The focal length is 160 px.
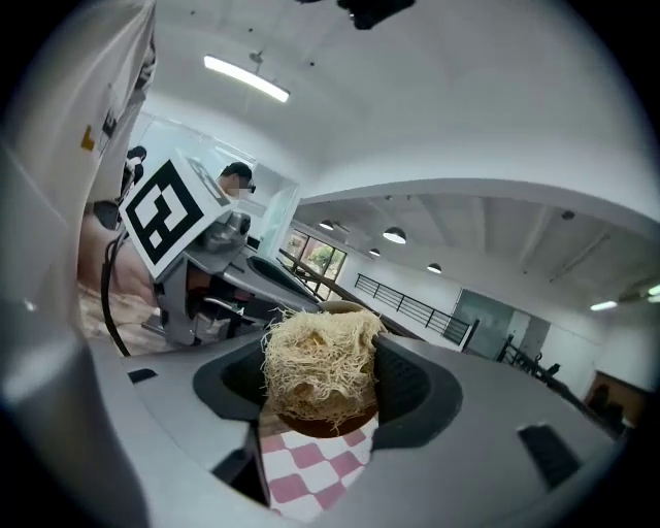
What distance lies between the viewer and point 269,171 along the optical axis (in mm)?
2702

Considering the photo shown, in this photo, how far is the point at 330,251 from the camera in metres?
7.540

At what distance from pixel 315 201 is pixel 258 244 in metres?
1.863

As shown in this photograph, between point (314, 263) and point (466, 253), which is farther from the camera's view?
point (314, 263)

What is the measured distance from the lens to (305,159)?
9.396 ft

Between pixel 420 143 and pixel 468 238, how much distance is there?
4.562 m

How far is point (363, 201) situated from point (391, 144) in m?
3.403

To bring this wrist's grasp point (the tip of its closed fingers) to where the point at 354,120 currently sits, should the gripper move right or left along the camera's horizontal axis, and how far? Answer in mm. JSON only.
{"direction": "right", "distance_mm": 464}

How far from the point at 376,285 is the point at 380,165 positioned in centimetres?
655.4

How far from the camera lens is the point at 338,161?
2460mm

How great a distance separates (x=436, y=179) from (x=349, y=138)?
2.141 metres

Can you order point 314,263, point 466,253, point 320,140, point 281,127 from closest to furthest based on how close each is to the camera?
point 281,127, point 320,140, point 466,253, point 314,263

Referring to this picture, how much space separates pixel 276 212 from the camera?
11.003ft

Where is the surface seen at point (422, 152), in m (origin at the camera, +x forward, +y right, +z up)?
(1.194, 0.915, 1.029)

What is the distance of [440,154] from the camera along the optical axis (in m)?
1.035

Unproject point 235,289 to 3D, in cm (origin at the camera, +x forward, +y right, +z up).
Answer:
(11.6, -7.5, -2.5)

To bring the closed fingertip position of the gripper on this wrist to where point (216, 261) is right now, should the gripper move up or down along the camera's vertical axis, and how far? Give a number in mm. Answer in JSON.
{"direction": "up", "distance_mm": 51}

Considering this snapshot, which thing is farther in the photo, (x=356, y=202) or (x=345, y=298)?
(x=356, y=202)

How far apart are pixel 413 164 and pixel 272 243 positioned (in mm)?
2701

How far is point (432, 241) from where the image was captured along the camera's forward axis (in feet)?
17.710

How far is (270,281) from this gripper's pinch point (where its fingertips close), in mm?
67

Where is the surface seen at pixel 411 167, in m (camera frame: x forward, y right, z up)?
(1.251, 0.802, 0.866)

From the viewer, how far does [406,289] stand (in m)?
6.490

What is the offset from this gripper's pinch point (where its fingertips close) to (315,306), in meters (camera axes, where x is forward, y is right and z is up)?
(0.050, -0.006, 0.003)

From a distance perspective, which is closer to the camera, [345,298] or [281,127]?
[345,298]

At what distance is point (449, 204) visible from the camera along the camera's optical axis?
317.9 centimetres

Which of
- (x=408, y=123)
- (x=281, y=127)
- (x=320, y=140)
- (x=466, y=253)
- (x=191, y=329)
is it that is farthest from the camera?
(x=466, y=253)
